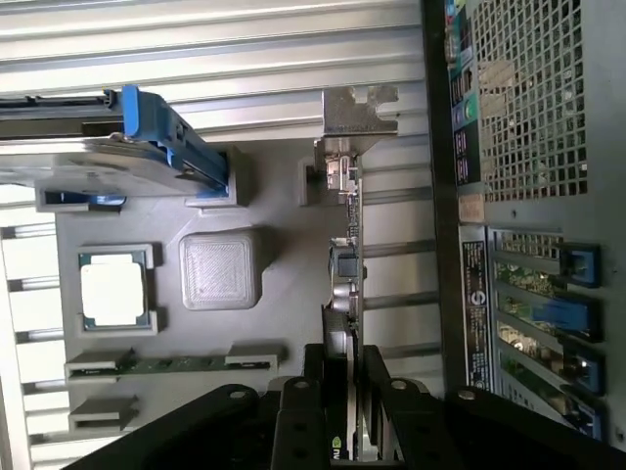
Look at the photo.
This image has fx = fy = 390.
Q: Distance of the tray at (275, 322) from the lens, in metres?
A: 0.283 metres
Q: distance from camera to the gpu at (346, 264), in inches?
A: 5.7 inches
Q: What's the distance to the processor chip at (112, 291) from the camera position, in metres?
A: 0.266 metres
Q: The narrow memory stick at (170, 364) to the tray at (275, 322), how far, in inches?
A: 3.1 inches
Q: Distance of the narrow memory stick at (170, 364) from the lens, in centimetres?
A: 27.0 centimetres
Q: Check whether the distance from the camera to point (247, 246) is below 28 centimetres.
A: yes
